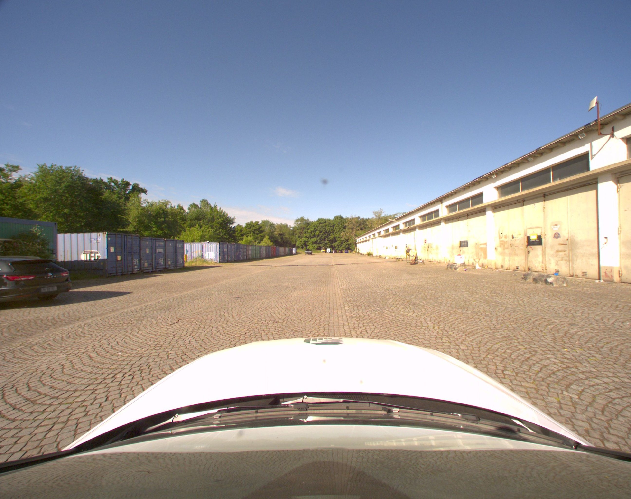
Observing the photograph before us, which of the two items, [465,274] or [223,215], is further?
[223,215]

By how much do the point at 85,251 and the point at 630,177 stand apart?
25007mm

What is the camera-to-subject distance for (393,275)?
12969mm

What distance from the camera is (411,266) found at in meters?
18.3

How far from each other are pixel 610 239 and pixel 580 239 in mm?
1137

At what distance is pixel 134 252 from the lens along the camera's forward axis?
52.7 feet

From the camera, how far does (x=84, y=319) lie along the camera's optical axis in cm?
579

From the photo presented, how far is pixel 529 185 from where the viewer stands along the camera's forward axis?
1170 centimetres

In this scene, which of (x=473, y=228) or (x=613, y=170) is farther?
(x=473, y=228)

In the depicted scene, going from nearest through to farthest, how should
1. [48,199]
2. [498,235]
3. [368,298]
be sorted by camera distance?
[368,298]
[498,235]
[48,199]

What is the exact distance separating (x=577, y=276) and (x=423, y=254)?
51.5ft

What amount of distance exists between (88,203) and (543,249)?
155ft

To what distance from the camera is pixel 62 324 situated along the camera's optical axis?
5.37 metres

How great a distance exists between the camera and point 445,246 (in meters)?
20.1

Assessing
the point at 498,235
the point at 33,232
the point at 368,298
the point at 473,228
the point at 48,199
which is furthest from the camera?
the point at 48,199

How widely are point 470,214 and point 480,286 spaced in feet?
33.2

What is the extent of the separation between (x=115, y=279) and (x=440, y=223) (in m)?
24.3

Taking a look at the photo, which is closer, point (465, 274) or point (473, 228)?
point (465, 274)

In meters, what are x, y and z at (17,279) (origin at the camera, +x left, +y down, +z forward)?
(8.25, 0.85, 6.45)

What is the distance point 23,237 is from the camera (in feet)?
33.8

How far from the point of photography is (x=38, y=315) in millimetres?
6088

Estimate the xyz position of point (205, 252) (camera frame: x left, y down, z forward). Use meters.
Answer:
(13.98, 0.55, 28.82)

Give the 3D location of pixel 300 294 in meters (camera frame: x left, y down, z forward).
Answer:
(0.68, 1.60, 8.24)
